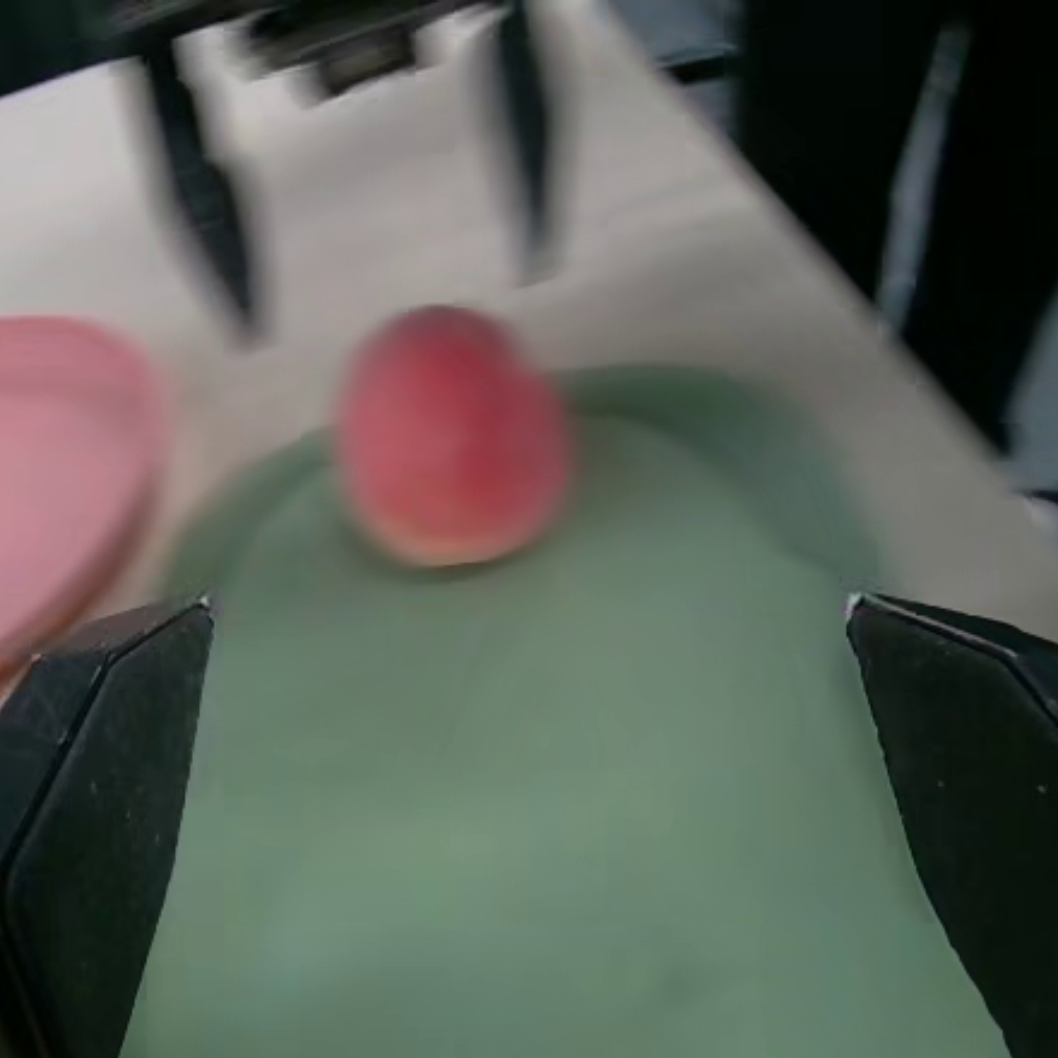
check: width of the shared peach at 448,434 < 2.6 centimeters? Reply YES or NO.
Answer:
NO.
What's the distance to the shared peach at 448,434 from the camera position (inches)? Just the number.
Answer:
9.3
